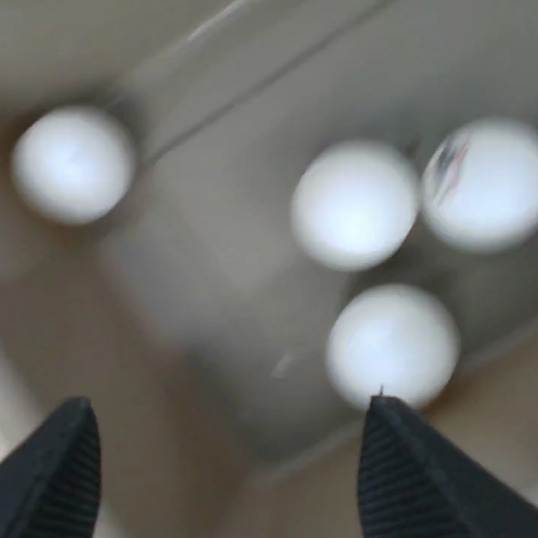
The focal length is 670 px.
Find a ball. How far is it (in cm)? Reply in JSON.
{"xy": [355, 202], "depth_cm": 20.9}
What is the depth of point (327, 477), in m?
0.227
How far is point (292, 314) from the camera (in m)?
0.247
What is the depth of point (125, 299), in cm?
25.6
